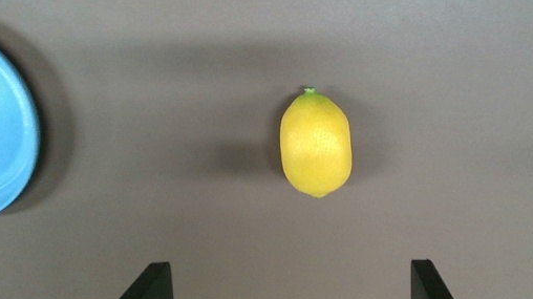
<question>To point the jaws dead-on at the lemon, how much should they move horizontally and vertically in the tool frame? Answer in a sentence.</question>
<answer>Correction is 0.9 centimetres right and 2.3 centimetres up.</answer>
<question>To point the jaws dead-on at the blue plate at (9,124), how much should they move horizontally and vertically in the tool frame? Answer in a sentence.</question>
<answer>Correction is 27.1 centimetres left and 3.0 centimetres up.</answer>
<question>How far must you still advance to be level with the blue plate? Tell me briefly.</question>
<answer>21.3 centimetres along the approach axis.</answer>
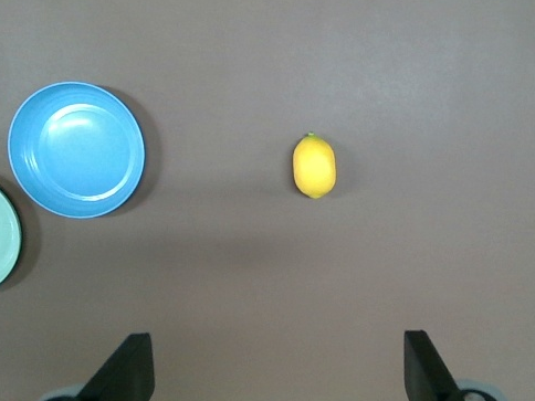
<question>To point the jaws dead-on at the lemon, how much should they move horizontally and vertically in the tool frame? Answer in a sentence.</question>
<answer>Correction is 2.2 centimetres right and 4.7 centimetres up.</answer>
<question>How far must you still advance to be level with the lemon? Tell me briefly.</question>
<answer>42.3 centimetres along the approach axis.</answer>
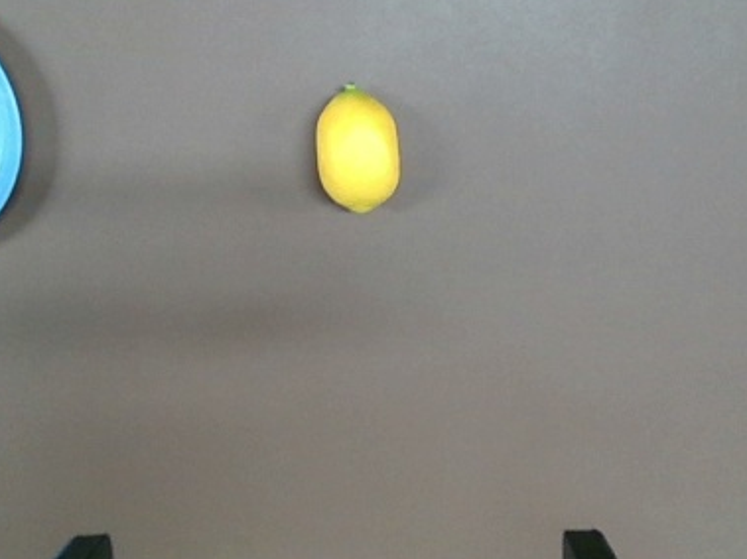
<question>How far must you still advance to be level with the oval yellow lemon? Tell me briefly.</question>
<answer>37.7 centimetres along the approach axis.</answer>
